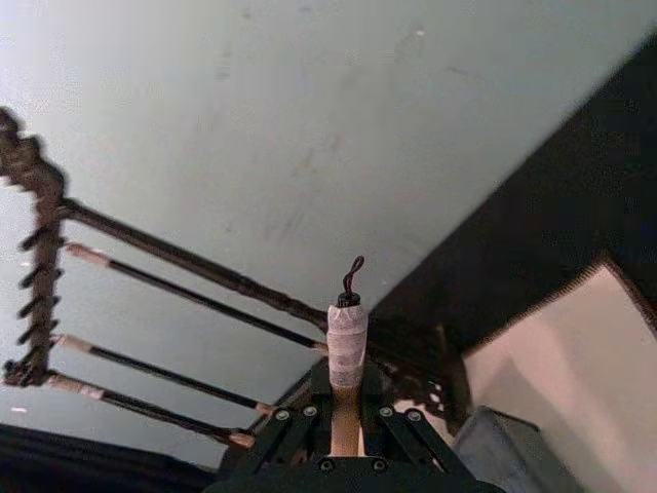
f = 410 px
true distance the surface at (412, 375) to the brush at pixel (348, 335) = 18.8 cm
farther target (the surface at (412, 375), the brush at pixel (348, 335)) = The surface at (412, 375)
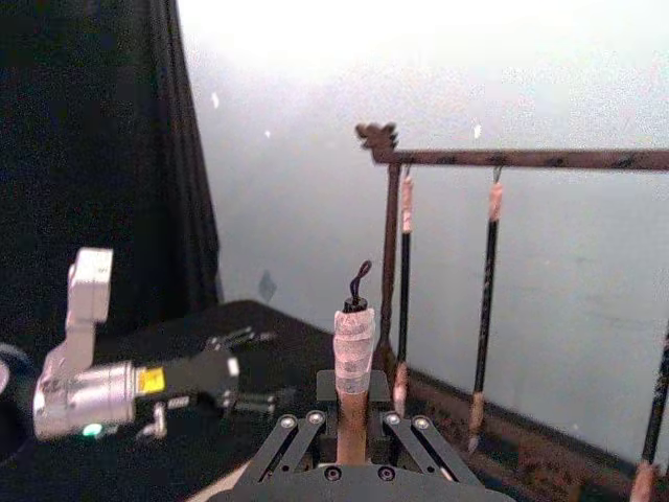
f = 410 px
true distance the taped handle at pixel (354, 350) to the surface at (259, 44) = 76.1 cm
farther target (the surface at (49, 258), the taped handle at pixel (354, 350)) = The surface at (49, 258)
